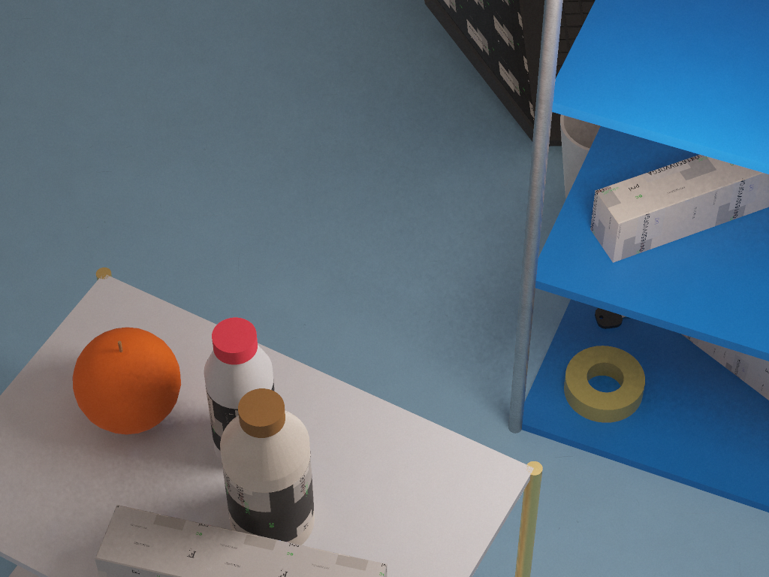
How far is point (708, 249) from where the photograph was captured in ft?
4.668

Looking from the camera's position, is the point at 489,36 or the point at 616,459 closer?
the point at 616,459

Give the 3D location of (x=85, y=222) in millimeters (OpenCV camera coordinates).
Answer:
(-283, -63, 1714)

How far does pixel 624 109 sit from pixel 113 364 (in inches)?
15.64

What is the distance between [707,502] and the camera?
4.971 ft

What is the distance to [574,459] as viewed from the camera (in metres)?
1.543

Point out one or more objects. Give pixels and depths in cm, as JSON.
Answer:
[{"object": "bottle", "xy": [268, 469], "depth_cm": 117.3}]

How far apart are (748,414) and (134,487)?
56.5cm

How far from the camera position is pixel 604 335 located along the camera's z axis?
1.615 meters

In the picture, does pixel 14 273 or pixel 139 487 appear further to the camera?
pixel 14 273

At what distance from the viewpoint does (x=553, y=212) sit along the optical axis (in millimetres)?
1719

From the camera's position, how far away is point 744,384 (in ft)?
5.185

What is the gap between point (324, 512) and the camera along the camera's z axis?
1.271 meters

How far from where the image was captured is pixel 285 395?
1.335m

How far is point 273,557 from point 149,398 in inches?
5.99

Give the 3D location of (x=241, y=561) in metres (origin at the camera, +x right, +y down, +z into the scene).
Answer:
(-0.095, 0.181, 1.202)

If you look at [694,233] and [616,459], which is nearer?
[694,233]

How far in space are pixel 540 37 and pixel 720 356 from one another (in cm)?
43.5
